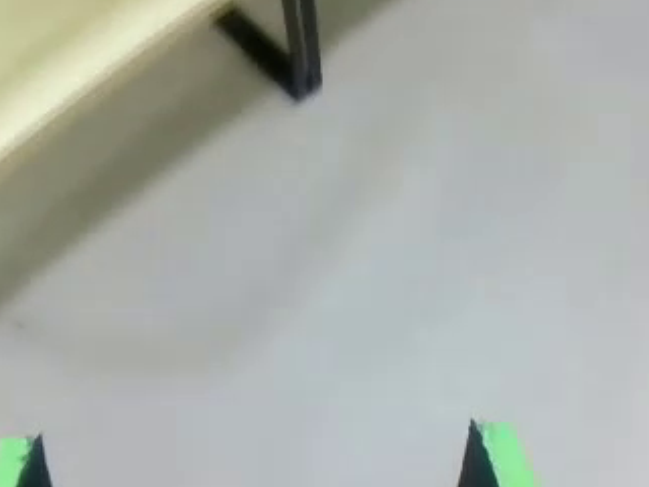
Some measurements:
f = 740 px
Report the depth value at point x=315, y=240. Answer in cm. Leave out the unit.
50.2
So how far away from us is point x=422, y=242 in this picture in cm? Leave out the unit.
50.0
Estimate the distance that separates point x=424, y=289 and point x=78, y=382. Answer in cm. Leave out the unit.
24.3
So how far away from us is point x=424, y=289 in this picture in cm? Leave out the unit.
49.0
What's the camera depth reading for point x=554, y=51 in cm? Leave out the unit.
54.4
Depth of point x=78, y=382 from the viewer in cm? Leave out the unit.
47.5
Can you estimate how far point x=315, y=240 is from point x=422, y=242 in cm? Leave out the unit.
7.3
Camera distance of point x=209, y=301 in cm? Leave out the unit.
49.1
